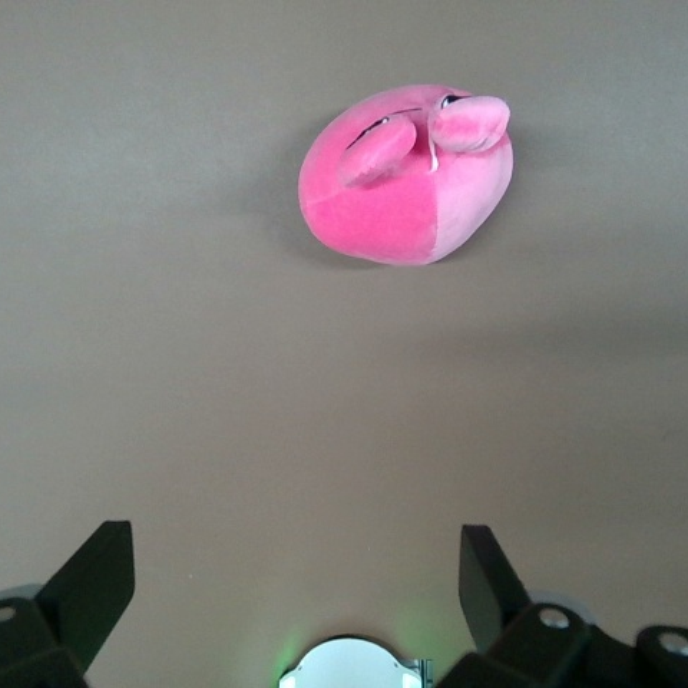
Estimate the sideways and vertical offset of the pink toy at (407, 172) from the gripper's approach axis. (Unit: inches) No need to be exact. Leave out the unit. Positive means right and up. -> (3, 7)
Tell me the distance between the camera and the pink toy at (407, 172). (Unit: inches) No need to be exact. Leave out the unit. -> 17
